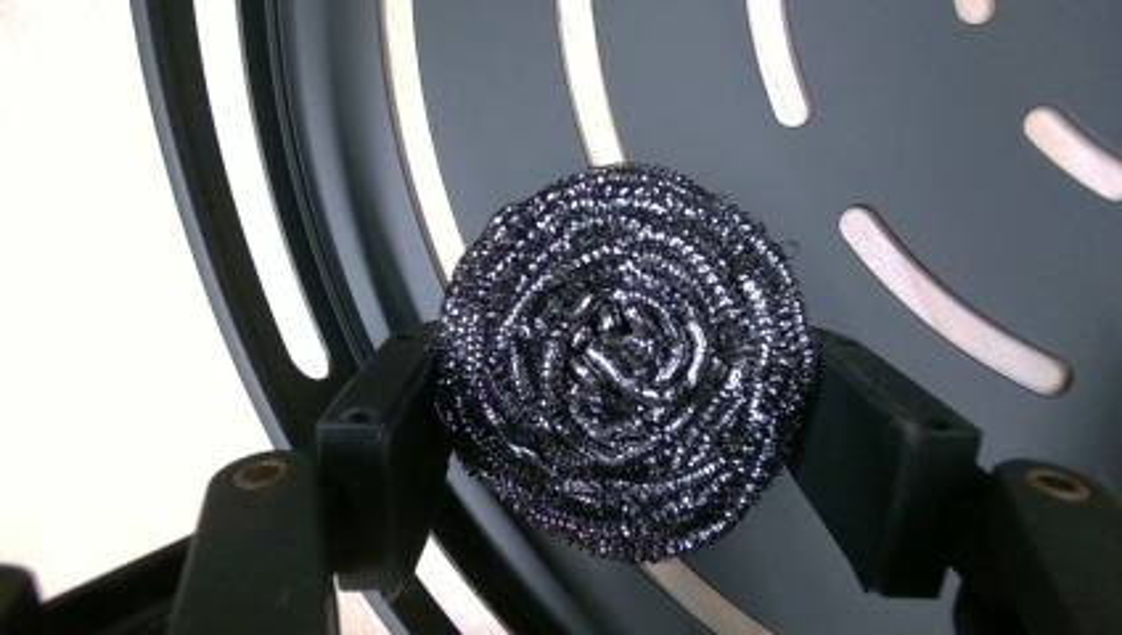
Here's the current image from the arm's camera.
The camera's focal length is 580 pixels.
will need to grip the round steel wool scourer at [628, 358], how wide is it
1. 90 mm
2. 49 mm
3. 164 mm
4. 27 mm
2. 49 mm

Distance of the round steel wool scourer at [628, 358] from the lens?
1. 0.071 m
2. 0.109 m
1. 0.071 m

